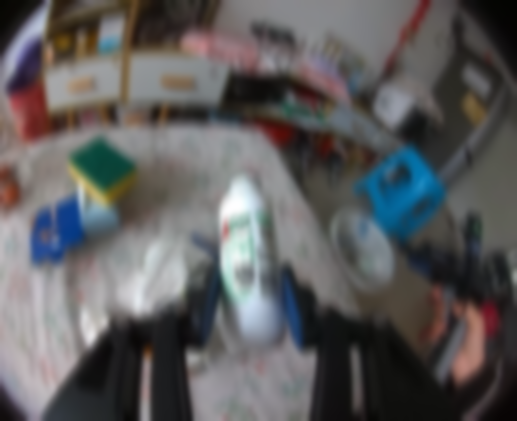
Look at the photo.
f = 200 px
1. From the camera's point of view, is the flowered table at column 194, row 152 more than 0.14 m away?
Yes
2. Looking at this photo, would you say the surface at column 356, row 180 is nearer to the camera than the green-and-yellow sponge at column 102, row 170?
No
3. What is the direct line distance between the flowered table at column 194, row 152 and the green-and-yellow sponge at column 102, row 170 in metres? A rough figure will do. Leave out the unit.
0.17
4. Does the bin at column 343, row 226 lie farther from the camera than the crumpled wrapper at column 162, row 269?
Yes
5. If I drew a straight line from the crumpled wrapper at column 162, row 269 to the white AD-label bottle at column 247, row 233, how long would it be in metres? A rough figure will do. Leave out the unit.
0.11
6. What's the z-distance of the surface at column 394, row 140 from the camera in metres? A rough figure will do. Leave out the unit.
1.07
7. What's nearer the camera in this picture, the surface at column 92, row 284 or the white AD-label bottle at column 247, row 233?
white AD-label bottle at column 247, row 233
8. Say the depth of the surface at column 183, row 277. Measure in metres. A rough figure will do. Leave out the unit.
0.17
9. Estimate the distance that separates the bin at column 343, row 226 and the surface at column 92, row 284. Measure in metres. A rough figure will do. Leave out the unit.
0.47
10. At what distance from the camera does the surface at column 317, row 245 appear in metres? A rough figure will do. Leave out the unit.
0.30
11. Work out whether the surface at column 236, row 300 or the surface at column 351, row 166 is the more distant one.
surface at column 351, row 166
